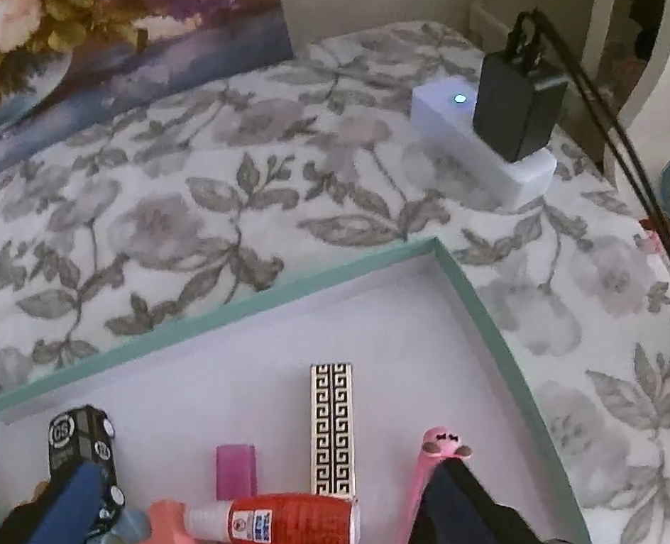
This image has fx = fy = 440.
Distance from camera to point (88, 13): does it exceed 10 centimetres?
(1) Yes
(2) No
(1) Yes
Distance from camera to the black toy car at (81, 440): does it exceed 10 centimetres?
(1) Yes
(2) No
(1) Yes
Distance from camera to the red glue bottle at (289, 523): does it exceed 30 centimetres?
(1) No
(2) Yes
(1) No
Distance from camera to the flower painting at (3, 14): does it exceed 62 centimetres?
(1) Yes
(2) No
(2) No
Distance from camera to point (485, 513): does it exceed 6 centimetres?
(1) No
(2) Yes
(2) Yes
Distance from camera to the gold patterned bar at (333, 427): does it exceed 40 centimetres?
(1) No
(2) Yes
(1) No
